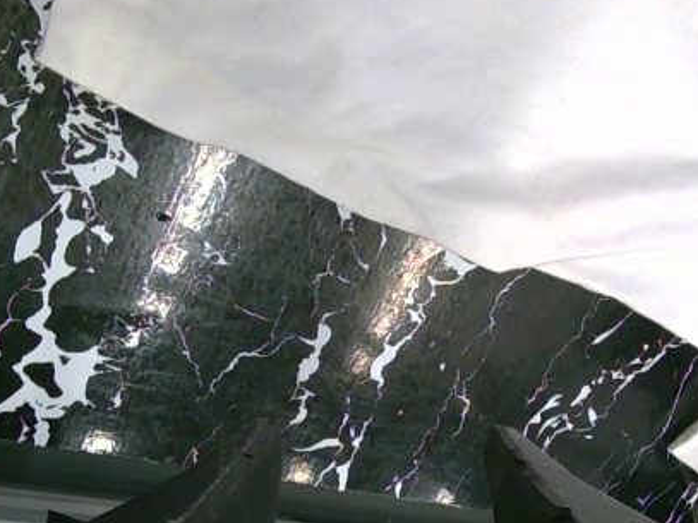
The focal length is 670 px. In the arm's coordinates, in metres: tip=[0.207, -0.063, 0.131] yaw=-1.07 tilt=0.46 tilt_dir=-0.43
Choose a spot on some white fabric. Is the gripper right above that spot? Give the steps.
White fabric: pixel (659, 120)
Going straight down, the gripper lands at: (265, 225)
Error right in the picture ≈ 0.162 m
Error up in the picture ≈ 0.027 m
Picture right, in the arm's axes = (cos(yaw), sin(yaw)) = (cos(-1.07), sin(-1.07)) = (0.480, -0.877)
Picture up, in the arm's axes = (-sin(yaw), cos(yaw)) = (0.877, 0.480)
Move = error right · picture right + error up · picture up = 0.162 · (0.480, -0.877) + 0.027 · (0.877, 0.480) = (0.101, -0.129) m
Target = tip + move = (0.207, -0.063) + (0.101, -0.129) = (0.308, -0.192) m
Distance to move = √(0.101² + (-0.129)²) = 0.164 m
Lined up (within 0.02 m)? 0.164 ≥ 0.02, so no
